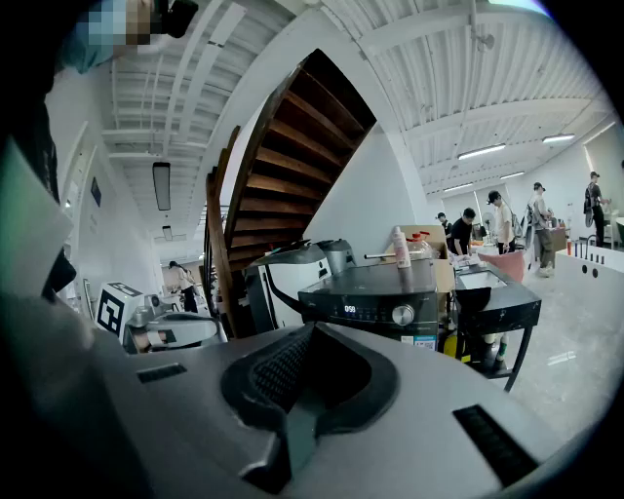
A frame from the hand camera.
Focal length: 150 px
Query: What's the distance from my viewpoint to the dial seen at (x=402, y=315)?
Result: 38cm
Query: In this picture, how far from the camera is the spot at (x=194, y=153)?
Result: 122cm
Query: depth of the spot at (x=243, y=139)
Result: 127cm
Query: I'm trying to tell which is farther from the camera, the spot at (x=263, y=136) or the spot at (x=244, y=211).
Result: the spot at (x=244, y=211)
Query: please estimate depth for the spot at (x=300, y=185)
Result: 180cm
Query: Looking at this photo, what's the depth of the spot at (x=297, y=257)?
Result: 103cm
